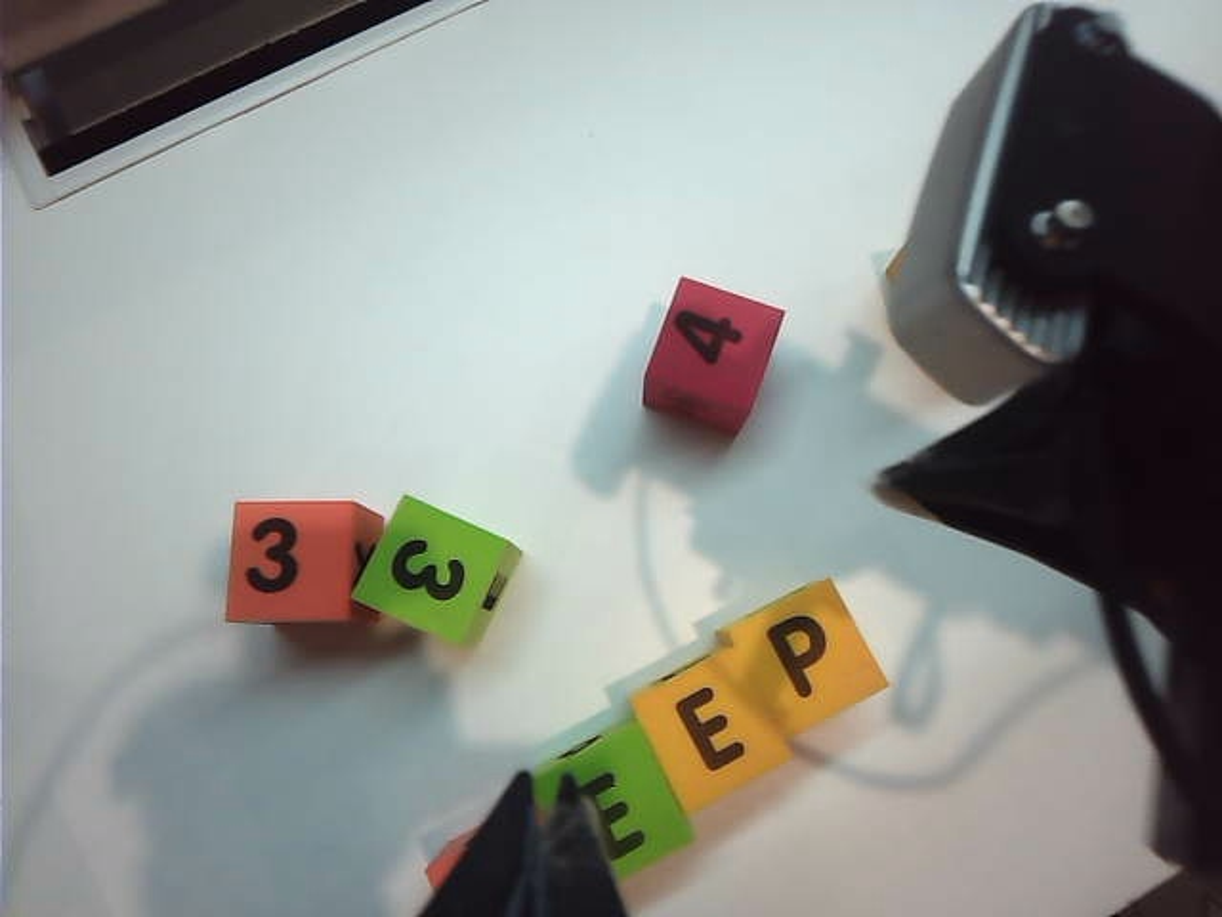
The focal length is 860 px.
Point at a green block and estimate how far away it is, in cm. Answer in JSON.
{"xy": [440, 572], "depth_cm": 36.7}
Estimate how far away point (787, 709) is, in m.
0.357
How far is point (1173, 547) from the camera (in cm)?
16.4
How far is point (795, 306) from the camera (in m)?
0.445
